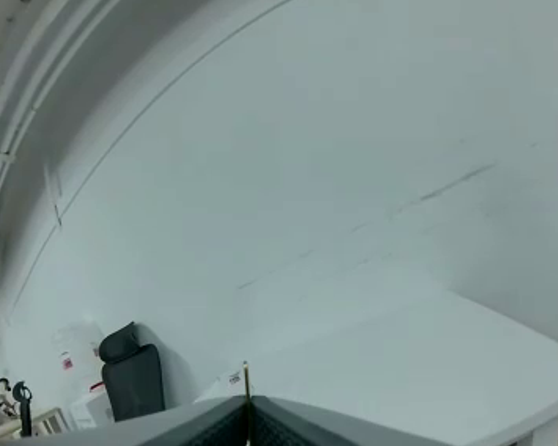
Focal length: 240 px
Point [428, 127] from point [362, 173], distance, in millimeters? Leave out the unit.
292
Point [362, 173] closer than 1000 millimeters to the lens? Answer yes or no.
Yes.
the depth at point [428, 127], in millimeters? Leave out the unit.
780
